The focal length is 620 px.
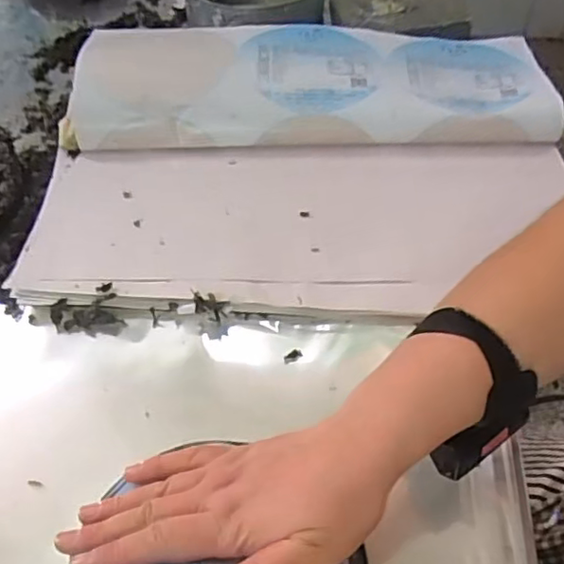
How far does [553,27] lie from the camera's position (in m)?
2.166

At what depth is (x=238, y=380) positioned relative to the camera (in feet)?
1.662

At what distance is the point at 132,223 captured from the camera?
58.5cm

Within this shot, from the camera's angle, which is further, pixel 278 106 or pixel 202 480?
pixel 278 106

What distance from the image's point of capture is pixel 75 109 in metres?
0.680

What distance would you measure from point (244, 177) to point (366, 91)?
0.515ft

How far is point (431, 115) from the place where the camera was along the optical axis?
666 mm

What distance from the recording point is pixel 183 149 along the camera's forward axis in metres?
0.668

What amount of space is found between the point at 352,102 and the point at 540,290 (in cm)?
36.8

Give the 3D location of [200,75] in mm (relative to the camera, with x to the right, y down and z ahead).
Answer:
(-87, -213, 693)

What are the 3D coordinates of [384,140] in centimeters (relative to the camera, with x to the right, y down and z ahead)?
(10.5, -14.1, 66.9)

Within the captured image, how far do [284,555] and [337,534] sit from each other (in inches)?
1.16

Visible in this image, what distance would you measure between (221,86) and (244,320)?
277 mm

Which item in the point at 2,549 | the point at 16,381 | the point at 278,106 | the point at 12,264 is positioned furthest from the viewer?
the point at 278,106

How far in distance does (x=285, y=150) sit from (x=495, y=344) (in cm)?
37.9

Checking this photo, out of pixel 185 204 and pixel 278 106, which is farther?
pixel 278 106

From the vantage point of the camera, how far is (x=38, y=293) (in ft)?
1.755

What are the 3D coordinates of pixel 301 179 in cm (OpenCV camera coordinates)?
(1.8, -9.7, 62.9)

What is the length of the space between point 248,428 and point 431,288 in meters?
0.200

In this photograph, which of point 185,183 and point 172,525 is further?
point 185,183

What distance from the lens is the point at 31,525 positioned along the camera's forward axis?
0.422m

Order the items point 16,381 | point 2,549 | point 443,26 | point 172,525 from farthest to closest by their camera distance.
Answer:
1. point 443,26
2. point 16,381
3. point 2,549
4. point 172,525

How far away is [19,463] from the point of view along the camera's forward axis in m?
0.456
